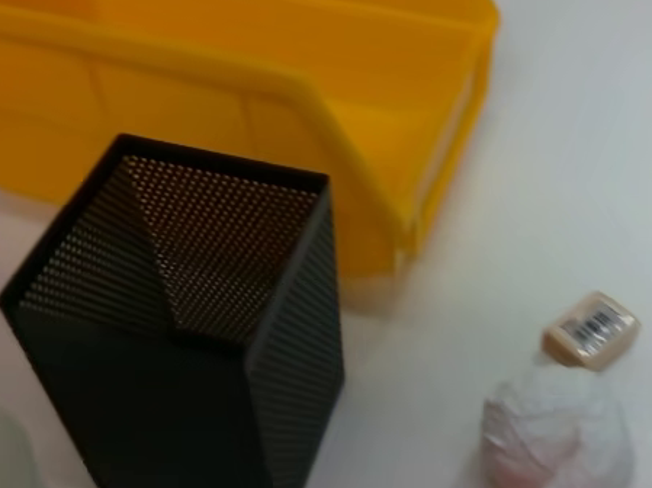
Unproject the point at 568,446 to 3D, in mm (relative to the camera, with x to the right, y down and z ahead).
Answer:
(76, 64, 277)

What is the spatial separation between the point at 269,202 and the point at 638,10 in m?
0.32

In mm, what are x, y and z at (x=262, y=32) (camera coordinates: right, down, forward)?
(-31, -103, 433)

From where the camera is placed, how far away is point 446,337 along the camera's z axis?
0.36m

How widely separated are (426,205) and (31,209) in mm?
188

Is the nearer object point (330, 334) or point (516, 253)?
point (330, 334)

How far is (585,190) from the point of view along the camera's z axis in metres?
0.41

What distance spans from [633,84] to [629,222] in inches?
3.95

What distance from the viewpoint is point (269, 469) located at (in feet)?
0.87

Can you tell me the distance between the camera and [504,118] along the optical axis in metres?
0.45

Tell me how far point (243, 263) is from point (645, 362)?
163 mm

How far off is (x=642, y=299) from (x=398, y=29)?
16.2 cm

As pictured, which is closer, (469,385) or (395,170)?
(469,385)

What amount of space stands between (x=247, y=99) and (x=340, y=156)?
0.121ft

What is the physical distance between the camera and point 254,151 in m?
0.32

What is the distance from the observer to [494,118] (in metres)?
0.45

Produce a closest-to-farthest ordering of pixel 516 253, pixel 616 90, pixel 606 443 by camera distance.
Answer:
1. pixel 606 443
2. pixel 516 253
3. pixel 616 90

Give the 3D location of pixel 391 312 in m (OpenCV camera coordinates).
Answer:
(0.027, 0.029, 0.366)

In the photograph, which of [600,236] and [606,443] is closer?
[606,443]

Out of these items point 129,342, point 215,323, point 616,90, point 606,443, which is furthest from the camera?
point 616,90

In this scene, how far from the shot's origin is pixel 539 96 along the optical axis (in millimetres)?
455

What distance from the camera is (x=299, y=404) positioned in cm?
28.3

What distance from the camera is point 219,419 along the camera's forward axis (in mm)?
247
